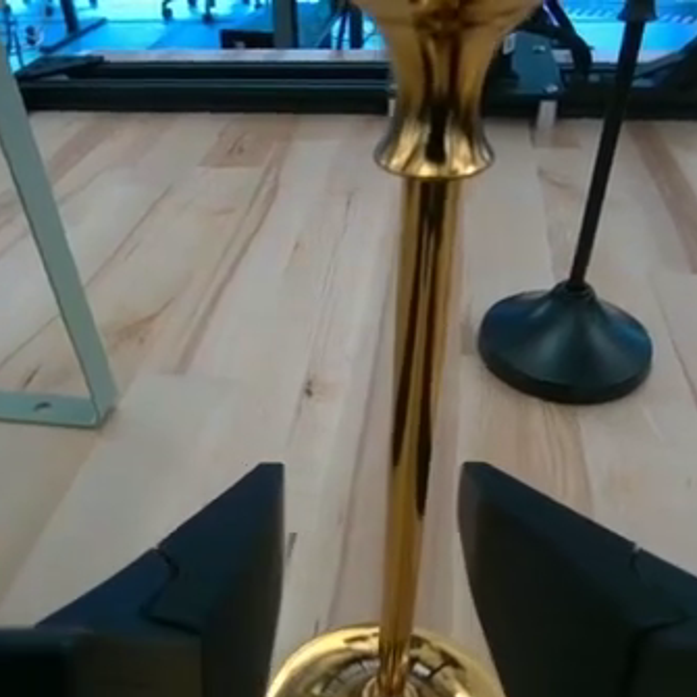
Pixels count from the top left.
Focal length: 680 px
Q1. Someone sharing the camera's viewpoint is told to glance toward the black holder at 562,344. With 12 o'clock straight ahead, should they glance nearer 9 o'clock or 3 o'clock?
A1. 3 o'clock.

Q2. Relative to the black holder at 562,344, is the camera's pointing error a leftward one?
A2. Yes.

